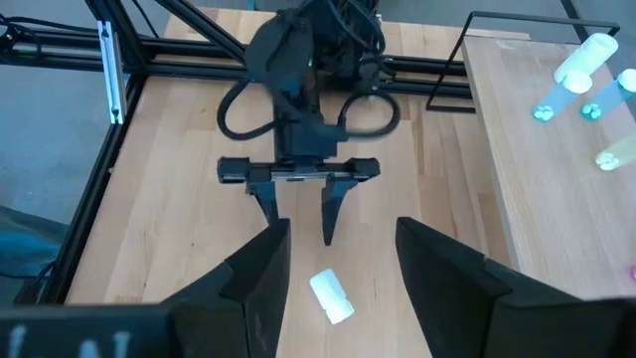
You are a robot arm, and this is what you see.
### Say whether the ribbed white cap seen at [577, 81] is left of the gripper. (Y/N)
N

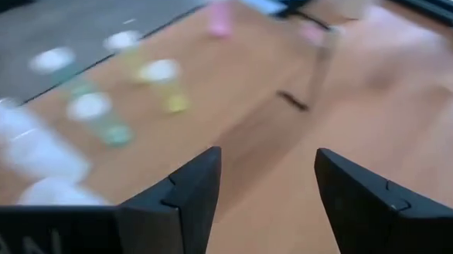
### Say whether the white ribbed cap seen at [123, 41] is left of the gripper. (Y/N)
Y

